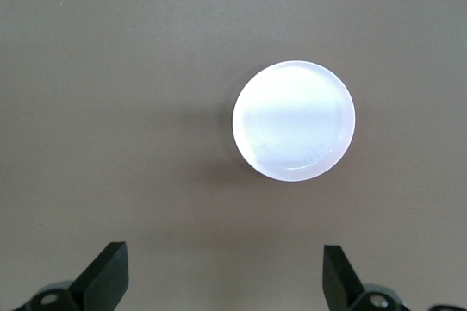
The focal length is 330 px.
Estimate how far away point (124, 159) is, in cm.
52.7
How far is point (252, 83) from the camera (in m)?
0.494
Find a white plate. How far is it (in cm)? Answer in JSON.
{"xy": [295, 112], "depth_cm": 51.6}
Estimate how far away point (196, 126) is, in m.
0.518
